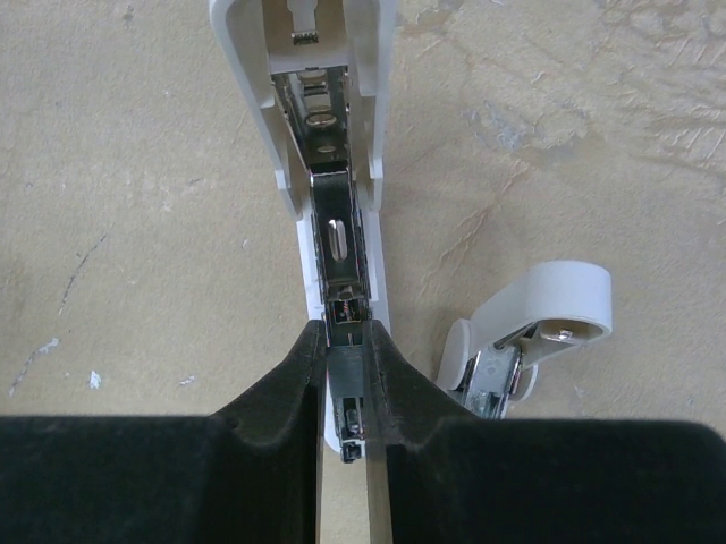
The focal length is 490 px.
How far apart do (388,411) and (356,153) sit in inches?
2.71

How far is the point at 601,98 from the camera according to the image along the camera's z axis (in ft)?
0.604

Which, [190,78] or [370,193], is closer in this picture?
[370,193]

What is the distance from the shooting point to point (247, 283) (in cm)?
18.7

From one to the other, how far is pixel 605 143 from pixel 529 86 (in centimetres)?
3.6

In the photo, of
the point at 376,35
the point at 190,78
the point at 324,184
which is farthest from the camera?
the point at 190,78

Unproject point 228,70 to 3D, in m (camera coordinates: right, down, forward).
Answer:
(-0.049, -0.073, 0.178)

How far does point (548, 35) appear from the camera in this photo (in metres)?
0.181

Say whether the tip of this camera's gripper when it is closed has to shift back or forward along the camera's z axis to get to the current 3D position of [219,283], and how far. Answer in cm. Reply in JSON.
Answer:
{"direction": "forward", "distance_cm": 3.8}

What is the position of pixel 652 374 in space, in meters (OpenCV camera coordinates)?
(0.116, 0.041, 0.197)

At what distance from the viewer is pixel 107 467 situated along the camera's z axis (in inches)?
1.23

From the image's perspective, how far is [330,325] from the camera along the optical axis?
0.493 feet

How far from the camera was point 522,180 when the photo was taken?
0.612 feet

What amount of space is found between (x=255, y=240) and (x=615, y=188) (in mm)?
137

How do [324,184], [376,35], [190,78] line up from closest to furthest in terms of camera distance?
1. [376,35]
2. [324,184]
3. [190,78]

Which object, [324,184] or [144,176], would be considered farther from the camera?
[144,176]

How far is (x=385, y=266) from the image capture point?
0.188 meters

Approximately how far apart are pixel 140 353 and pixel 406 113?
137 mm

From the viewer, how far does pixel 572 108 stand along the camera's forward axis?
18.4 centimetres

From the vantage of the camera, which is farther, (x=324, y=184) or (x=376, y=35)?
(x=324, y=184)

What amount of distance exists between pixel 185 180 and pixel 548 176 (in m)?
0.136

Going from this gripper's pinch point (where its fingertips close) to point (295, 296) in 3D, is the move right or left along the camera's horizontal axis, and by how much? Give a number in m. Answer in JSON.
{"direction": "left", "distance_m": 0.021}

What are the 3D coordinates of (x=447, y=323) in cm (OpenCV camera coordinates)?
(3.3, 2.0, 19.2)

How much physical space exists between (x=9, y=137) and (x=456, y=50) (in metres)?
0.167

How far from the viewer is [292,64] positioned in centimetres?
8.5

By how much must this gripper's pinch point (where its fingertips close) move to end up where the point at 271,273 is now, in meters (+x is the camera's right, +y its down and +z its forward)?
(-0.029, -0.017, 0.038)

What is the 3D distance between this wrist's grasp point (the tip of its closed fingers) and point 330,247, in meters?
0.025
